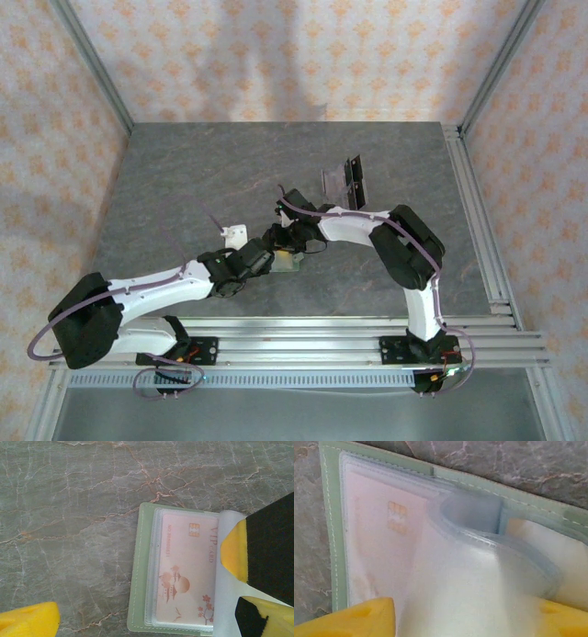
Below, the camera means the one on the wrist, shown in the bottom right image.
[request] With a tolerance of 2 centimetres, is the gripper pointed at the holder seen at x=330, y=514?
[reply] Nope.
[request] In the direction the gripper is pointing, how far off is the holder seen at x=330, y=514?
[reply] About 0.051 metres.
